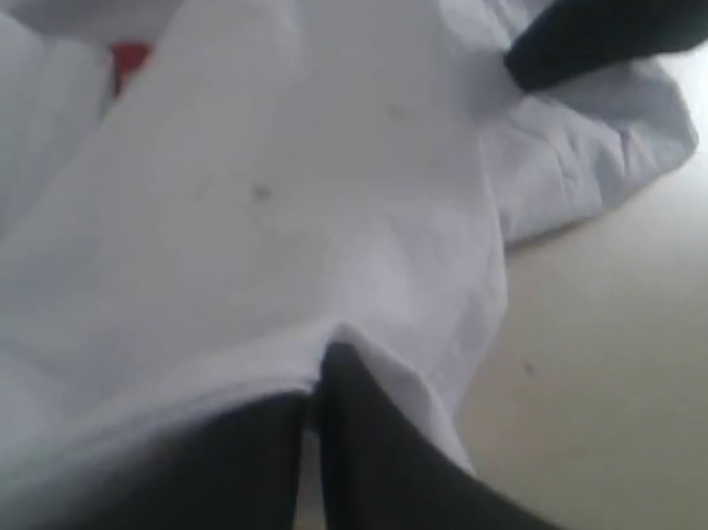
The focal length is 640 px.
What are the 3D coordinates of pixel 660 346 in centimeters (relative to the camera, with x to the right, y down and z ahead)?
(12.6, 3.4, 27.6)

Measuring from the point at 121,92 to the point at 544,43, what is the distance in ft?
0.558

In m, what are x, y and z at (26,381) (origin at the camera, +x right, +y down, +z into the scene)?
(-0.081, 0.029, 0.159)

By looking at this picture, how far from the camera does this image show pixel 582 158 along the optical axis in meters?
0.277

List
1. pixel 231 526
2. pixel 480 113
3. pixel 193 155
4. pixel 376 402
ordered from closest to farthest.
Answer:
pixel 231 526, pixel 376 402, pixel 193 155, pixel 480 113

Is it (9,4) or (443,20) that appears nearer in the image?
(9,4)

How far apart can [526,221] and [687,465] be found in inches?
4.37

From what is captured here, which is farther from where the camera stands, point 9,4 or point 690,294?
point 690,294

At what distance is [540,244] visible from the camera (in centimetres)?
27.1

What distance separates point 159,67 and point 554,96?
6.67 inches

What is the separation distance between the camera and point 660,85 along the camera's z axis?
302mm

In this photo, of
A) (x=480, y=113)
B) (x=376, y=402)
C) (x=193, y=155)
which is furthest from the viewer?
(x=480, y=113)

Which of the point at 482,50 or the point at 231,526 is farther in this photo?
the point at 482,50

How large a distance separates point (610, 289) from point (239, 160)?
0.164 meters

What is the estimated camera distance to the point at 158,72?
22.3 cm

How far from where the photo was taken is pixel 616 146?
0.943 ft

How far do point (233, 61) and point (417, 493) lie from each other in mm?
201

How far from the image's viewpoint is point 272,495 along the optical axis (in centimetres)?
6.7

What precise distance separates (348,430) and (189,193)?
0.138 m

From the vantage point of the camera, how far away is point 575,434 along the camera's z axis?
241mm

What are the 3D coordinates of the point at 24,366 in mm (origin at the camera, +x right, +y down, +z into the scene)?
(-83, 26, 161)

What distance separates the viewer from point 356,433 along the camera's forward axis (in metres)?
0.082

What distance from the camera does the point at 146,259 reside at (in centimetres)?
18.6
